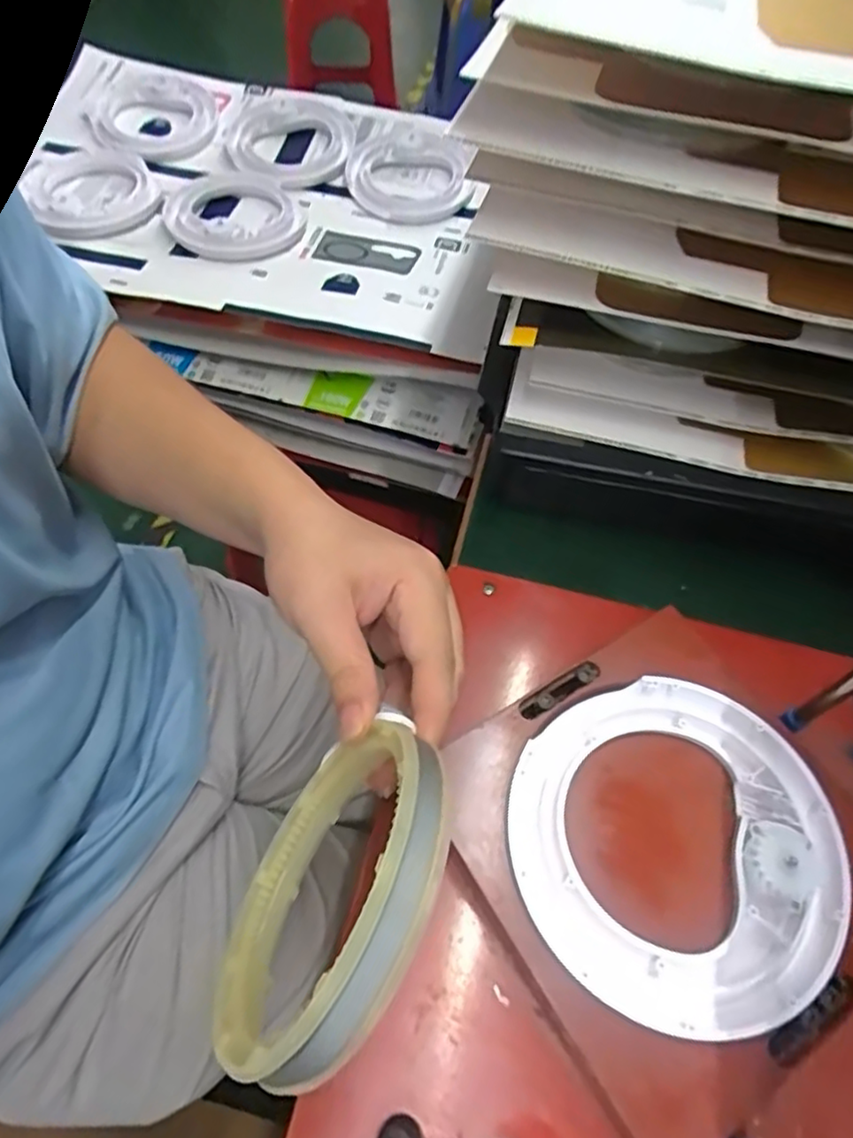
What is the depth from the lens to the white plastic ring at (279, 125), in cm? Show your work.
Edge pixels: (224, 139), (355, 139)
True size across the line of sight ≈ 13.8 cm
Size in the image = 355 - 224 = 131 px
Focal length ≈ 650 px
Distance from the camera = focal length * true size / size in the image = 650 * 13.8 / 131 = 68.5 cm
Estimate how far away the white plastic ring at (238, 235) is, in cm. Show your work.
Edge pixels: (162, 218), (305, 218)
True size across the line of sight ≈ 14.0 cm
Size in the image = 305 - 162 = 143 px
Distance from the camera = focal length * true size / size in the image = 650 * 14.0 / 143 = 63.6 cm
